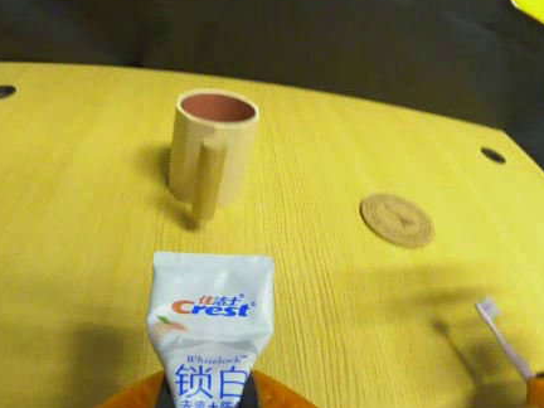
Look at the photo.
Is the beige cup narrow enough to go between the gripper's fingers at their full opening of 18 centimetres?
yes
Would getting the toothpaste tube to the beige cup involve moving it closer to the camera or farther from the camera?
farther
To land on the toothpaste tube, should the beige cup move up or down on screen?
down
